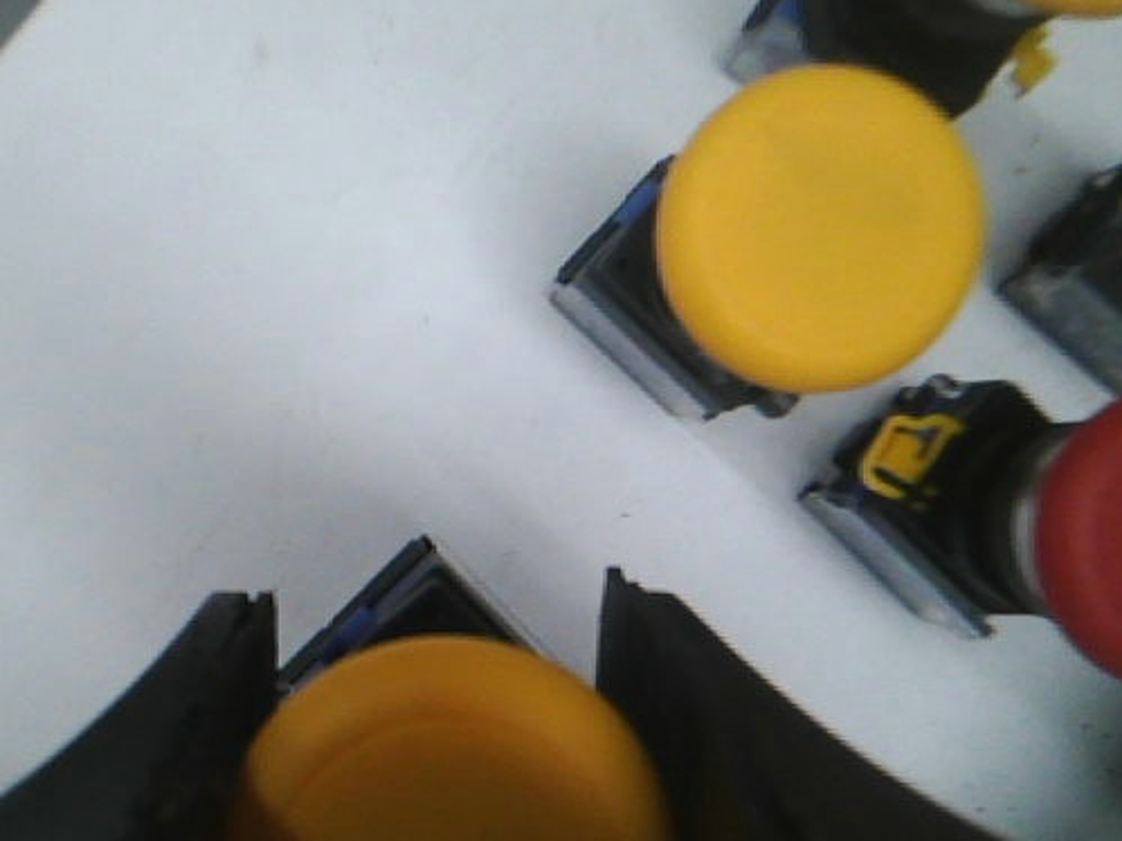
In the camera image, which way does the gripper travel when it goes straight from the red-capped button seen at (1093, 513) over to the yellow button seen at (819, 214): left or right? Answer: left
When the red-capped button seen at (1093, 513) is spotted before the yellow button seen at (819, 214) during a straight side-to-side glance across the photo, toward which side, right or left, is the glance moving? Answer: left
